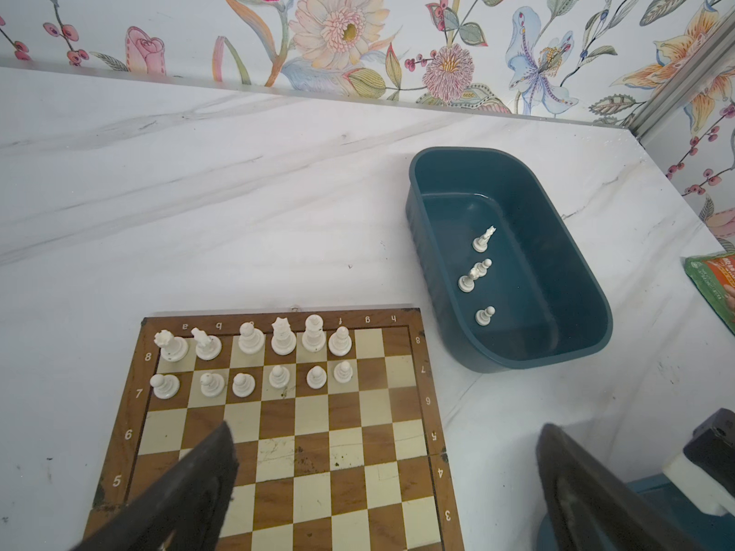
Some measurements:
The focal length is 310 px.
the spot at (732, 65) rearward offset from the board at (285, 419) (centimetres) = 25
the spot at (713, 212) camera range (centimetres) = 53
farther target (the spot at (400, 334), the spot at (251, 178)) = spot at (251, 178)
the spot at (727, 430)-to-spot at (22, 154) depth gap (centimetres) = 17
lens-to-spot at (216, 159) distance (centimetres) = 38
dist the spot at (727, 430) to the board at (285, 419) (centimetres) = 29
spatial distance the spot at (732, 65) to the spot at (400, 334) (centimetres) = 76
